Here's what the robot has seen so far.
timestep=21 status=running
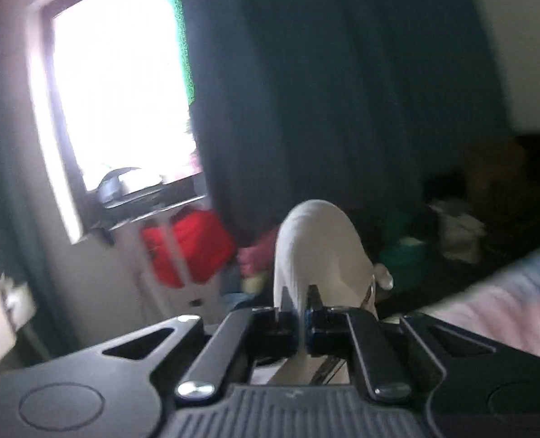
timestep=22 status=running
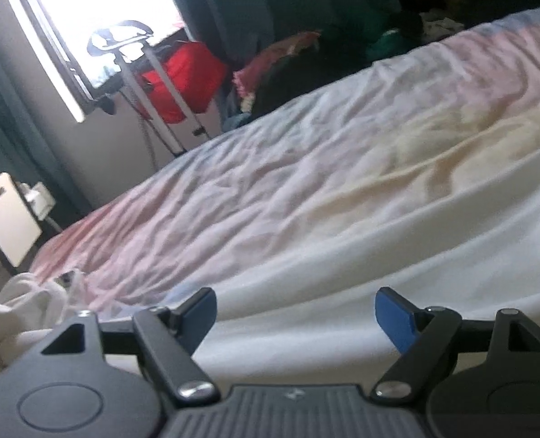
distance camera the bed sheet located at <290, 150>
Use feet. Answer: approximately 1.4 feet
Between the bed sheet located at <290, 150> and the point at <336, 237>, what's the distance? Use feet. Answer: approximately 0.6 feet
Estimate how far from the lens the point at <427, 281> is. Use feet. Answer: approximately 0.7 feet
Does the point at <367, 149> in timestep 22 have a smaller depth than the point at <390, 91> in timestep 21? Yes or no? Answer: yes
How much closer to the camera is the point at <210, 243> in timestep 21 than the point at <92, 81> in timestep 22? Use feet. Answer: 1.2 feet
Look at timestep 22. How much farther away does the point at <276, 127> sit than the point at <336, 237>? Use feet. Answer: approximately 0.8 feet
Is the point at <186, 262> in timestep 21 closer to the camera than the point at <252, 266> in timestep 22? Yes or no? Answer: no
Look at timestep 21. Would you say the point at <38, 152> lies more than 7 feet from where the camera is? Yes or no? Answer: no
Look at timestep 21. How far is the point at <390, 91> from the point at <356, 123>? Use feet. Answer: approximately 0.7 feet
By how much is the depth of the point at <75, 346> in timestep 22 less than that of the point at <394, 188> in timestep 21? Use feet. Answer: 4.4 feet
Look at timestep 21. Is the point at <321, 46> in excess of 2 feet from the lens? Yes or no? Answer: yes
